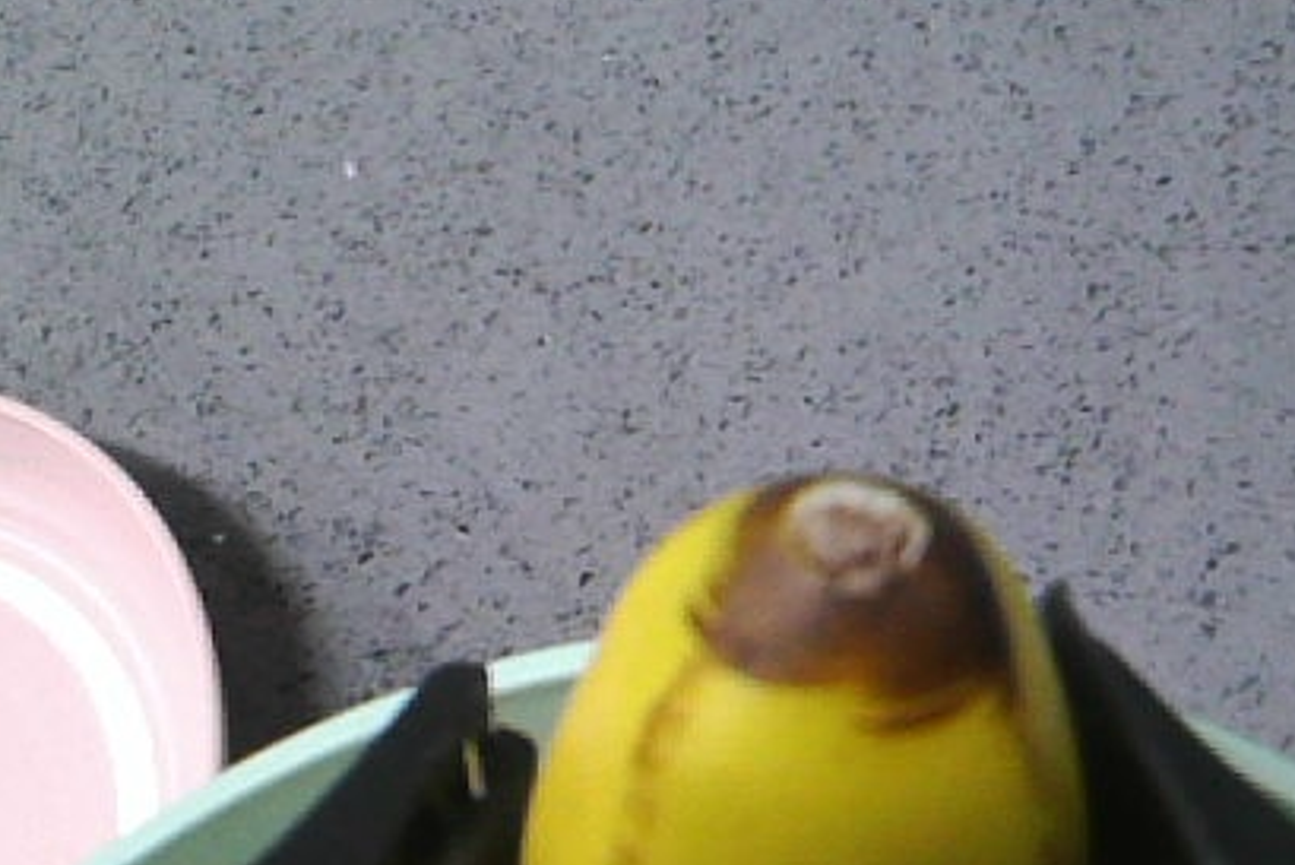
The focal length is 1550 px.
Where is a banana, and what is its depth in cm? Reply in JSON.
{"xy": [805, 850], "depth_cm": 8.8}
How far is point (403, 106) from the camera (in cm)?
34.8
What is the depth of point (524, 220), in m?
0.322
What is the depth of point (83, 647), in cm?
26.9
